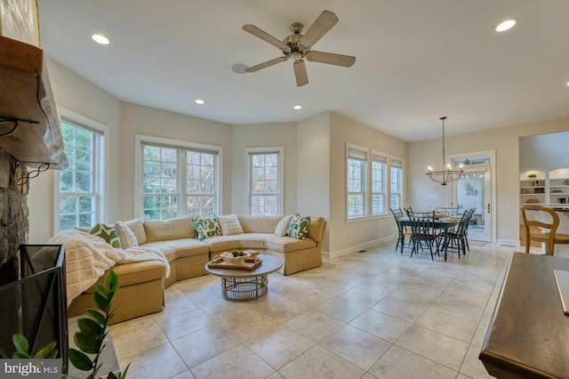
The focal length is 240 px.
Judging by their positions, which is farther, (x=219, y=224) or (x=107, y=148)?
(x=219, y=224)

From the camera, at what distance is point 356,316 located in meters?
2.52

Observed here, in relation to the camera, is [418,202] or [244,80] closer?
[244,80]

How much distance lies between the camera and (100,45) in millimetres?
2629

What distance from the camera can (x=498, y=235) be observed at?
5836 mm

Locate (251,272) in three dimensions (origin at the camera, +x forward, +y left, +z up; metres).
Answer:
(2.73, 0.38, -0.94)

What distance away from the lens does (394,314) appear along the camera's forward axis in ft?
8.38

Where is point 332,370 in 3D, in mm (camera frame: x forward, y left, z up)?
(1753, -345, -1313)

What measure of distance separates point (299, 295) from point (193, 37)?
3.15 metres

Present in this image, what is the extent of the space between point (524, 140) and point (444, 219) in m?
5.70

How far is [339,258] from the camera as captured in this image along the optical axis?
4773mm

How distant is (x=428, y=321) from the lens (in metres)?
2.40

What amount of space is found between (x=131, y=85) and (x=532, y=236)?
231 inches

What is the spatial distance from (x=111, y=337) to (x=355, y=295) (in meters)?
2.56

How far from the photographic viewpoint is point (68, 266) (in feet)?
7.14

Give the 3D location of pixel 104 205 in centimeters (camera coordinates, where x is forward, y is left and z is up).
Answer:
(373, 278, -25)

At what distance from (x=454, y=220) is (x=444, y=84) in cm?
265

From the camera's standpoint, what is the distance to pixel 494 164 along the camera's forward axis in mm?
5879

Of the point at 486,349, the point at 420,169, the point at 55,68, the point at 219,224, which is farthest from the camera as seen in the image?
the point at 420,169

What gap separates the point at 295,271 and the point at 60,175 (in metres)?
3.50

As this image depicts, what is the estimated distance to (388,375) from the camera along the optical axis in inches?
66.9

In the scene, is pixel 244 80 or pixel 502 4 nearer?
pixel 502 4

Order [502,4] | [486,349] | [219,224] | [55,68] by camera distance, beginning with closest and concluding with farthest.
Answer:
[486,349] → [502,4] → [55,68] → [219,224]
